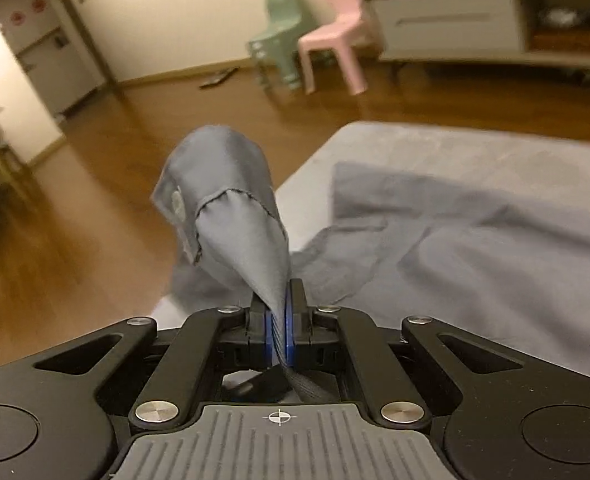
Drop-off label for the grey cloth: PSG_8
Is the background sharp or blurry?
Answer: Blurry
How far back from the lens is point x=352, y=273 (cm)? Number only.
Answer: 39.0
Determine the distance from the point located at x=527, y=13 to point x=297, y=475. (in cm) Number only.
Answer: 154.0
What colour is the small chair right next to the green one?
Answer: Pink
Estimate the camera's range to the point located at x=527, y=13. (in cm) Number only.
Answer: 109.3
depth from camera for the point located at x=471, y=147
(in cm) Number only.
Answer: 45.8
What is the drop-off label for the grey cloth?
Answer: PSG_8
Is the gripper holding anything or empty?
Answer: The gripper is holding a piece of grey fabric.
